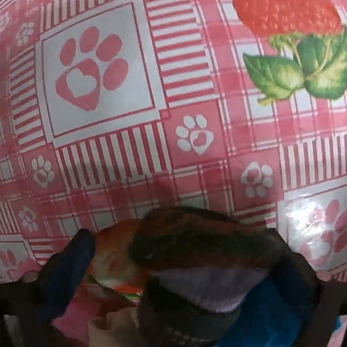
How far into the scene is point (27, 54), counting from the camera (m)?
About 0.091 m
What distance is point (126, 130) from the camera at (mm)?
About 96 mm
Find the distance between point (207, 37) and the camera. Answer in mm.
About 83 mm
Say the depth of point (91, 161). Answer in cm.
About 10.0 cm
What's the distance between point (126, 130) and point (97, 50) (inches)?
About 1.7 in
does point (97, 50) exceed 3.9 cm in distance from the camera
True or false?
True
